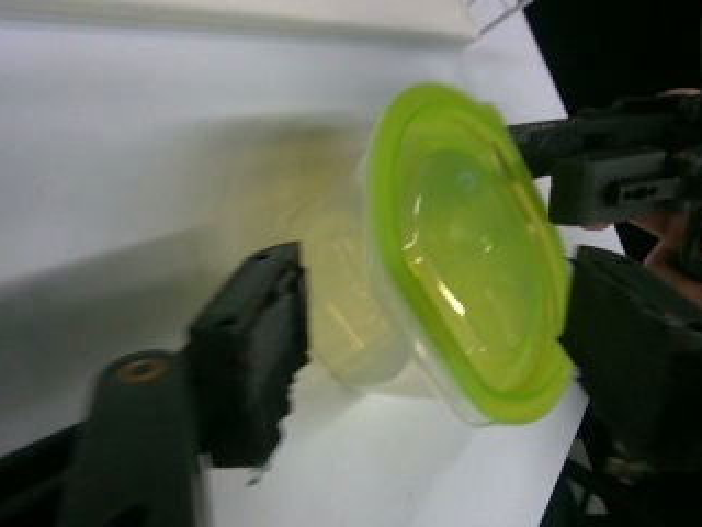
What is the depth value of the tub located at (x=463, y=253)? 14.1 cm.
Check if pixel (x=259, y=433) is closer to camera than pixel (x=75, y=275). Answer yes or no. Yes.
Estimate how far from the lens pixel (x=49, y=268) is. 11.6 cm.
Which is at less depth: pixel (x=387, y=376) or pixel (x=77, y=115)? Pixel (x=77, y=115).
How much distance lies between pixel (x=49, y=268) and the tub located at (x=463, y=253), point to point? 10.7 cm.
need distance pixel (x=259, y=433) to pixel (x=154, y=343) 6.3 cm.
Find the depth of pixel (x=154, y=343). 12.7 cm.
Quick one: depth of pixel (x=264, y=473)? 13.6 cm.
